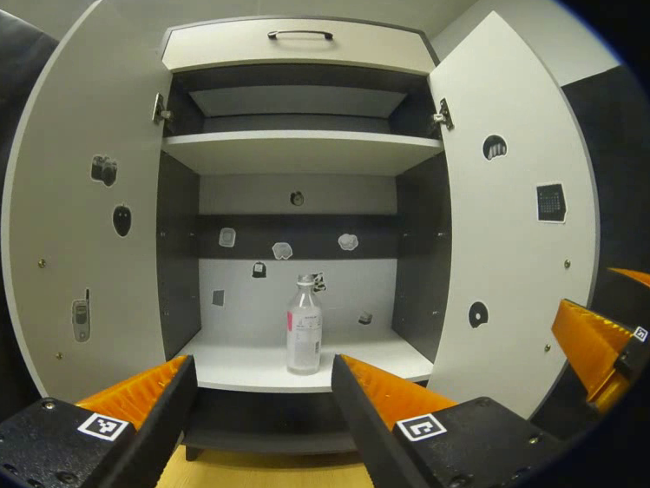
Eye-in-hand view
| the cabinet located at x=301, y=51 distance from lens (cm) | 36.7 |
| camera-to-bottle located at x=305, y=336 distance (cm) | 43.0 |
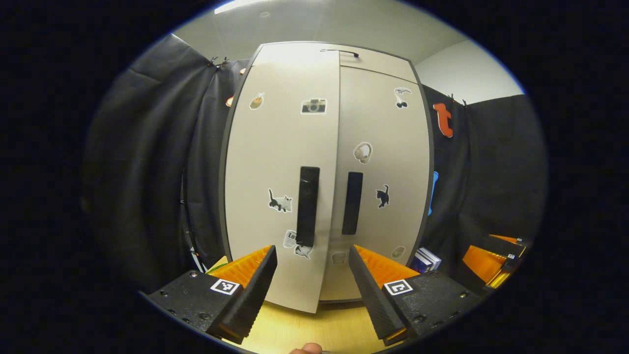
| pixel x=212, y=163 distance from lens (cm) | 67.5 |
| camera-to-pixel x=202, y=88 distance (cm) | 57.7 |
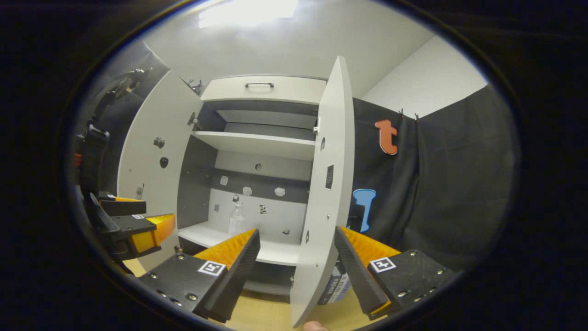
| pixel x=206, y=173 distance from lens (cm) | 62.0 |
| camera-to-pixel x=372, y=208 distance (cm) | 74.0 |
